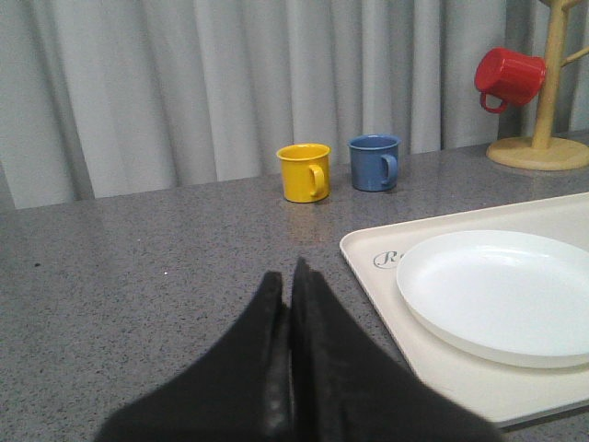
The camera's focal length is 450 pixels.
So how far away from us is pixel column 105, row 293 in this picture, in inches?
Its depth is about 18.4 inches.

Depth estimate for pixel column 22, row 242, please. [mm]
The depth is 608 millimeters.

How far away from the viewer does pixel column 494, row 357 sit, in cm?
32.2 centimeters or so.

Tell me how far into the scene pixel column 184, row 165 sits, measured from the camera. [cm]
That's 76.7 centimeters.

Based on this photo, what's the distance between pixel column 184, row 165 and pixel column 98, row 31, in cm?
approx 23.4 centimeters

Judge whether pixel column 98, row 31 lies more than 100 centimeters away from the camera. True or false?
False

